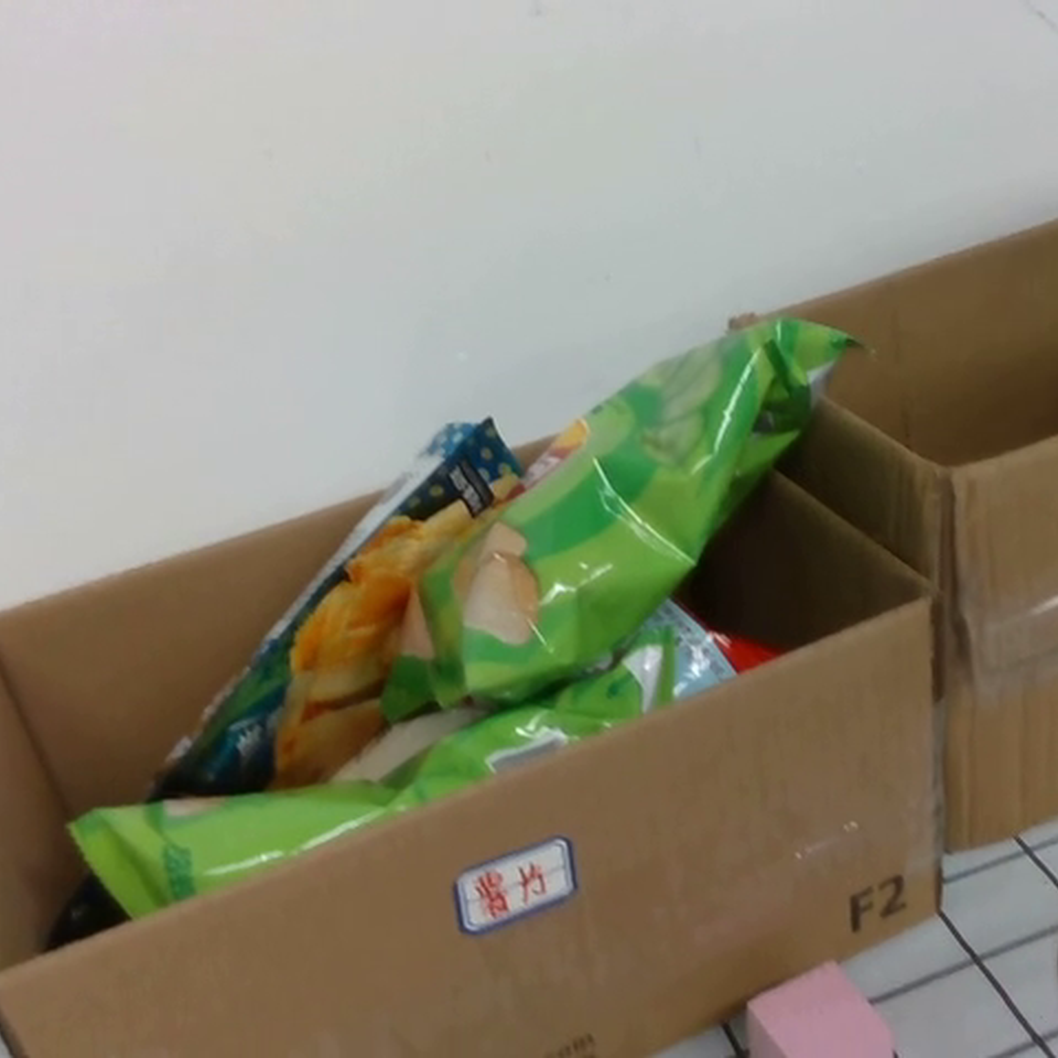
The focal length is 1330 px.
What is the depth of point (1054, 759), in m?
0.544
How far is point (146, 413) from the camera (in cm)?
55.1
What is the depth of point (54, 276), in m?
0.516
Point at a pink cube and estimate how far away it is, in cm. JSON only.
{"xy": [816, 1015], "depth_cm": 45.7}
